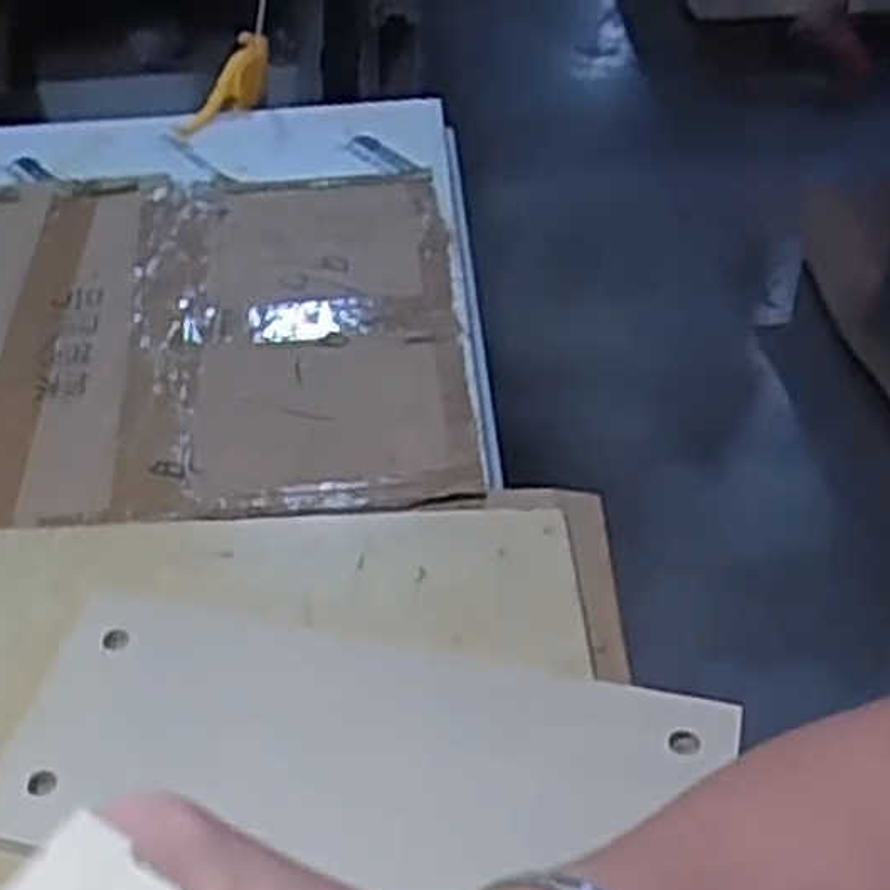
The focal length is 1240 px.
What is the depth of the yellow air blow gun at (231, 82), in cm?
110.6
